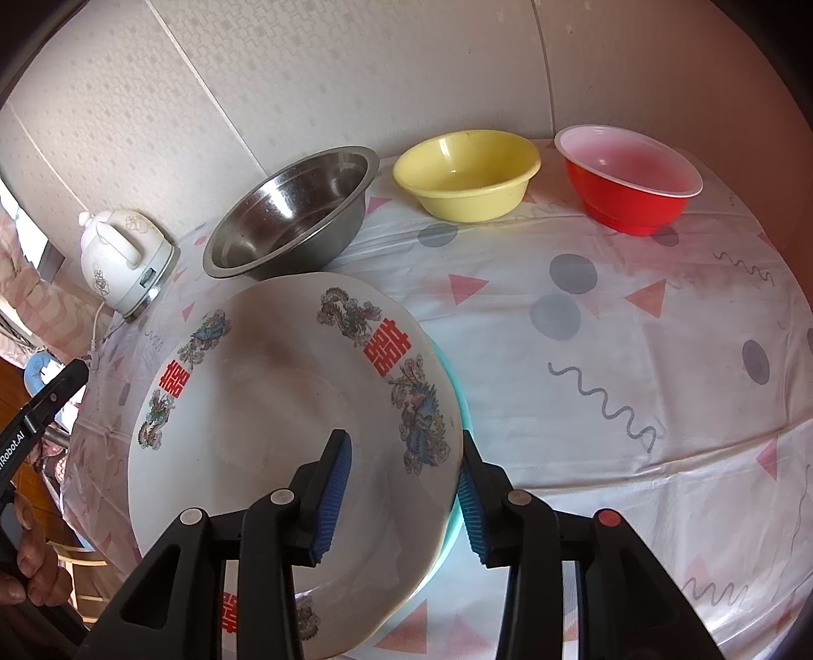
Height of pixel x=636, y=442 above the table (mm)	0
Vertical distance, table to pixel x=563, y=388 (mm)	0
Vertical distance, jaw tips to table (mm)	25
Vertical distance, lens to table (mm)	150
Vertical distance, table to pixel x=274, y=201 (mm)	28
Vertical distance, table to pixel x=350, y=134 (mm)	32
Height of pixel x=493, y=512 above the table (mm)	63
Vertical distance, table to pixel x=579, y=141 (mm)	42
